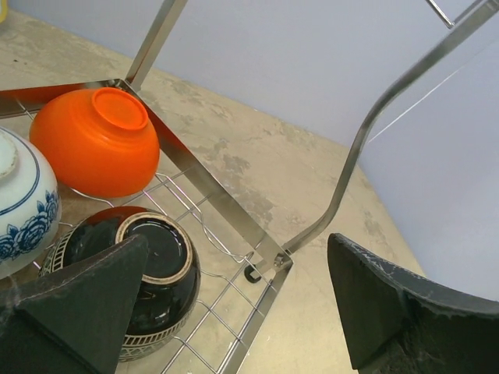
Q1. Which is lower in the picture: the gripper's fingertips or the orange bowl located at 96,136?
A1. The gripper's fingertips

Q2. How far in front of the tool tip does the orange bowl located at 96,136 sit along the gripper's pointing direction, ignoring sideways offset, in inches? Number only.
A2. 4.5

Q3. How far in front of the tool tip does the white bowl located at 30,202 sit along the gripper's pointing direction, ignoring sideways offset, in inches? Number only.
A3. 1.5

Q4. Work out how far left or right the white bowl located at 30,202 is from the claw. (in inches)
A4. left 5.1

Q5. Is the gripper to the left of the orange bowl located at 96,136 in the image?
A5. No

